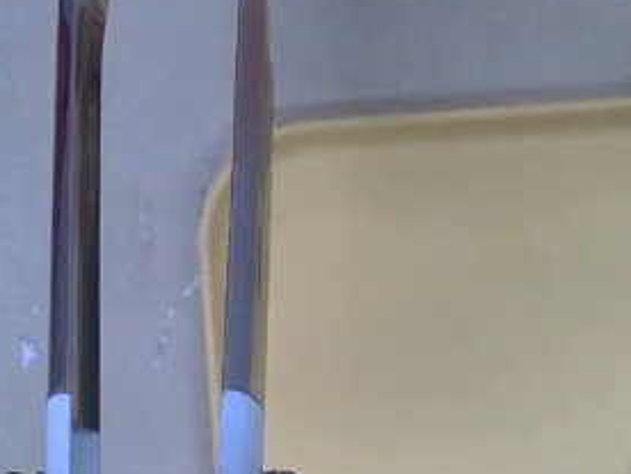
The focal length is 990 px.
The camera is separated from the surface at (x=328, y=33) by 30 cm.
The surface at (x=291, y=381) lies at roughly 30 cm from the camera.
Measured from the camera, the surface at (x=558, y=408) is 30 cm away.
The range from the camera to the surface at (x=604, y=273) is 30 cm.
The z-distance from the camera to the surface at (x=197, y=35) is 29 cm.
